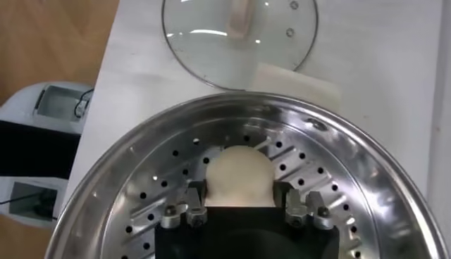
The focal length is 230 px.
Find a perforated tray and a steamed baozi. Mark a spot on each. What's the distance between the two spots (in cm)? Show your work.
Perforated tray: pixel (148, 203), depth ≈ 23.6 cm
Steamed baozi: pixel (239, 172), depth ≈ 23.2 cm
Gap in the image plane ≈ 9.9 cm
Depth gap = 23.6 - 23.2 = 0.4 cm
Total distance = √(gap in the image plane² + depth gap²) = √(9.9² + 0.4²) = 9.9 cm
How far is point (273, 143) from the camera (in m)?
0.244
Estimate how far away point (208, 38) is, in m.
0.413
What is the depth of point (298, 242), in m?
0.134
